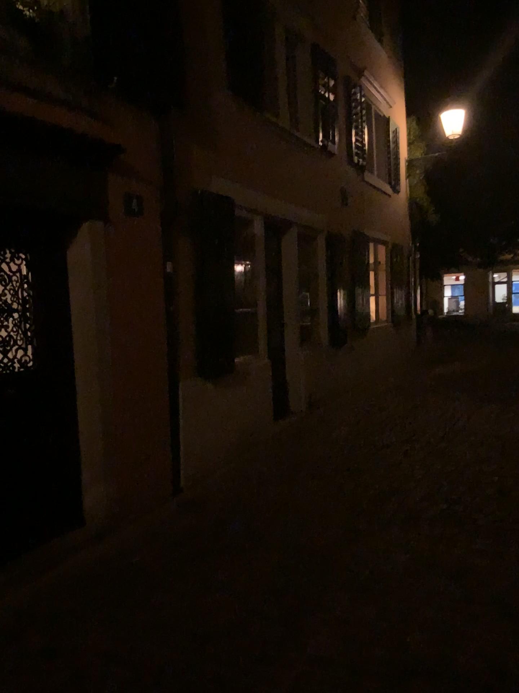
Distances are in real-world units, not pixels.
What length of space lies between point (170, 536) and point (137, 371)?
1141 millimetres

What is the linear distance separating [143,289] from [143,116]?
4.08 feet

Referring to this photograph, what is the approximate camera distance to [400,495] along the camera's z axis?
418 centimetres

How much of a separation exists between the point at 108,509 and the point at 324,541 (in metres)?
1.42

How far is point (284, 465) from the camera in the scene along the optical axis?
4930 mm

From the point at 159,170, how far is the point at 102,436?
197 centimetres

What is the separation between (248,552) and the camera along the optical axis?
11.2 ft

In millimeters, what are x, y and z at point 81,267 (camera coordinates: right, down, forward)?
(-1124, -449, 3660)

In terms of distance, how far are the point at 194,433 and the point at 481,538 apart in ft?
7.50

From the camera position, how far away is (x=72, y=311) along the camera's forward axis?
3676 mm

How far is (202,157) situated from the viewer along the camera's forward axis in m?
4.83

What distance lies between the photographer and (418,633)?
2.55 metres

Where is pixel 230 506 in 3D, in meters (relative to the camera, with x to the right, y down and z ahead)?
(-0.20, 1.19, 4.12)

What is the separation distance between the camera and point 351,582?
3027 mm

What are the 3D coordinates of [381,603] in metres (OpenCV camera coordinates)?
(0.60, 1.28, 2.80)

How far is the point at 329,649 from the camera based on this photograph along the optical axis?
8.16 feet

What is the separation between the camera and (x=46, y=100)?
329 cm
